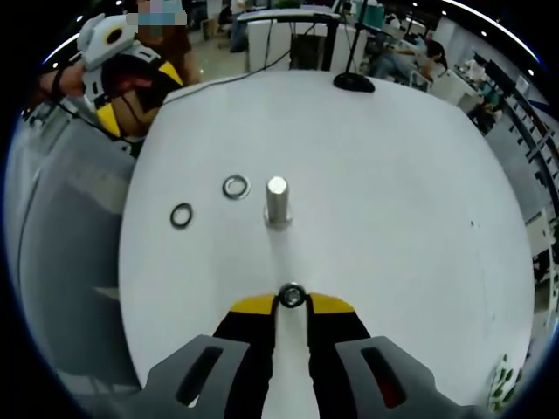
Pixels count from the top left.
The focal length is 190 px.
- Find the distance between the large washer at (235,187) and the camera.
- 8.9 inches.
- What's the camera depth reading for the large upright bolt?
- 6.1 inches.
- depth of point (130,183)
- 8.9 inches.
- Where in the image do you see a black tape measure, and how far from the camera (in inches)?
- Not visible.
- How far away does point (195,145) sit from the point where this was shot?
- 10.1 inches.
